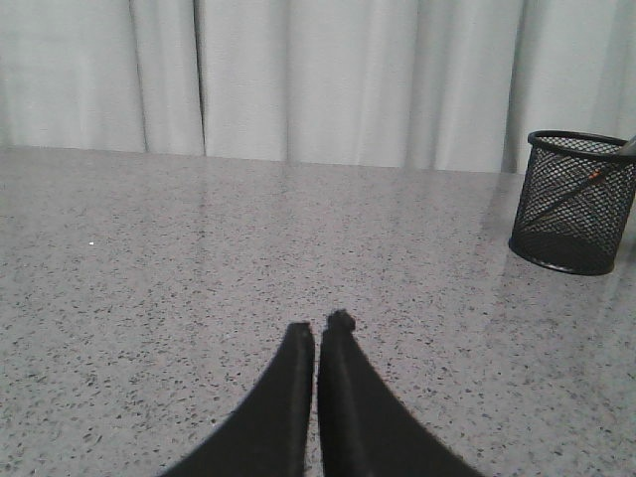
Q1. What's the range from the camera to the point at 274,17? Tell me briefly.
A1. I'd estimate 580mm.

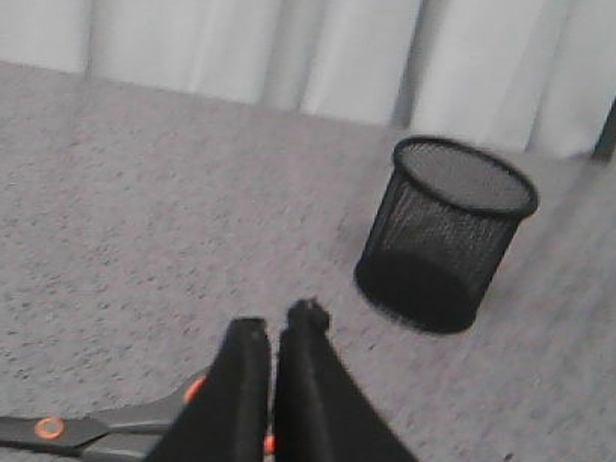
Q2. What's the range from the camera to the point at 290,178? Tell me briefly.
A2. I'd estimate 580mm.

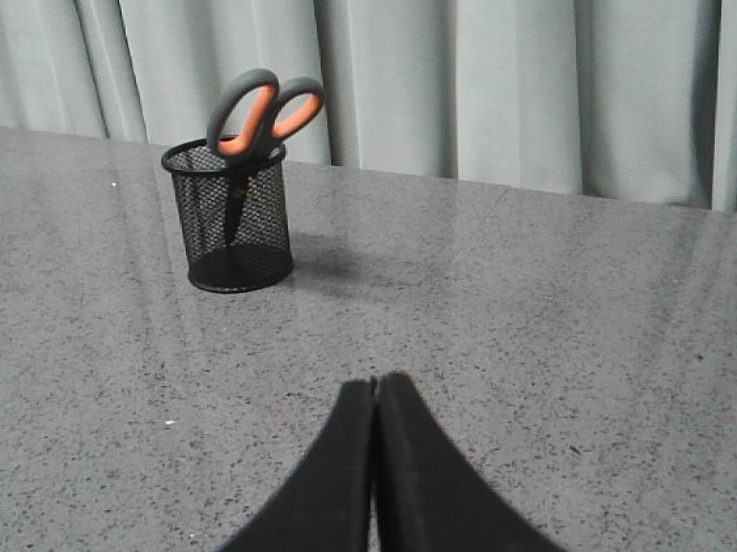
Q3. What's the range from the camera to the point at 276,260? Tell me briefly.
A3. I'd estimate 494mm.

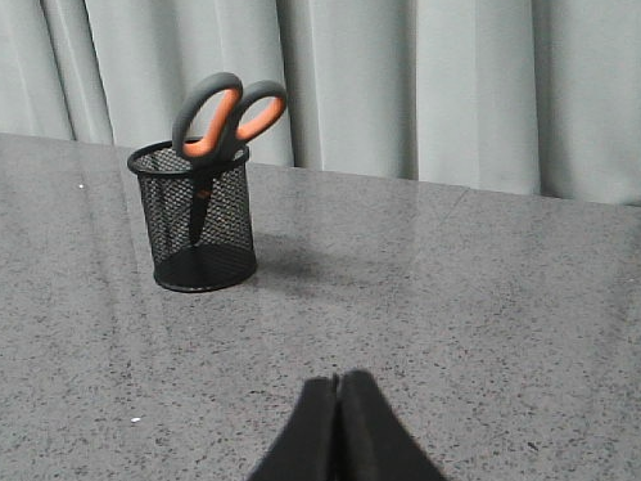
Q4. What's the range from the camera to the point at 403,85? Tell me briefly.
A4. I'd estimate 678mm.

